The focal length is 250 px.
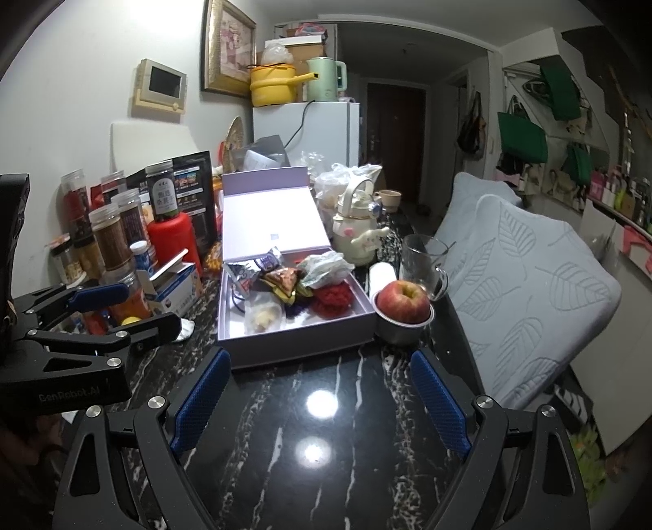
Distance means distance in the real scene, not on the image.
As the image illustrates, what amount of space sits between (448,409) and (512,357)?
0.407m

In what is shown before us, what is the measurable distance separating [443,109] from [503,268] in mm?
3337

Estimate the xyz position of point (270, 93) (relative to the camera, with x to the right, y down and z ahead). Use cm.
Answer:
(-22.8, -83.9, 90.3)

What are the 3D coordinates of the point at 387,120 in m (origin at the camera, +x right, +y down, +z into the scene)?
(1.011, -2.387, 3.167)

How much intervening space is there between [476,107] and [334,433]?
2524mm

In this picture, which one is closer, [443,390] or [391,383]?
[443,390]

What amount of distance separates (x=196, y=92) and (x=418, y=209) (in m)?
3.373

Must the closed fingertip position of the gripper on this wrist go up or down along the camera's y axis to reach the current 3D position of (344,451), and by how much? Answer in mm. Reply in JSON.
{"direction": "down", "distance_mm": 152}

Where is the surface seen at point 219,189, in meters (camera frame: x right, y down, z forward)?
(-0.320, -0.281, 0.715)

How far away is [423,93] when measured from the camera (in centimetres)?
281.0

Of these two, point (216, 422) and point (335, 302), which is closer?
point (216, 422)

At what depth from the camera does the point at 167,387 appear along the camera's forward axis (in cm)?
28.2

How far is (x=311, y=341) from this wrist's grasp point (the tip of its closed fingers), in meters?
0.211

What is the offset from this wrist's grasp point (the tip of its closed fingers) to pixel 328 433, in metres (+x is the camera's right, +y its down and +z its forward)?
(0.007, 0.139, 0.118)

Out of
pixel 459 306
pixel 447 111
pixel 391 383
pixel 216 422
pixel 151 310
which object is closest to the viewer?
pixel 216 422

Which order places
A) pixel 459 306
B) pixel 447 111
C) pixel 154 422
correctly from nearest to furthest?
pixel 154 422 → pixel 459 306 → pixel 447 111

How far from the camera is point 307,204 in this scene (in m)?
0.589

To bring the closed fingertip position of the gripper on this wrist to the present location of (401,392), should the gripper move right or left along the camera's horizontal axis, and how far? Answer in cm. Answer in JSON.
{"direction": "right", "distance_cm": 10.4}

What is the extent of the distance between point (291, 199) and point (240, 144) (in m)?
0.454

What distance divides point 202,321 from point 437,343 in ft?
1.311

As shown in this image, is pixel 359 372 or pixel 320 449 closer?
pixel 320 449

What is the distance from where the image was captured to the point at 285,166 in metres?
0.713

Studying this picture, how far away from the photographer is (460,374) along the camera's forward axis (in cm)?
30.5

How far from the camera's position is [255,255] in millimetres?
486

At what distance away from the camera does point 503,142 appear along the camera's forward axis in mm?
1261

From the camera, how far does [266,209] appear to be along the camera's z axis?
56.4 cm

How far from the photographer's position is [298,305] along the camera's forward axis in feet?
1.426
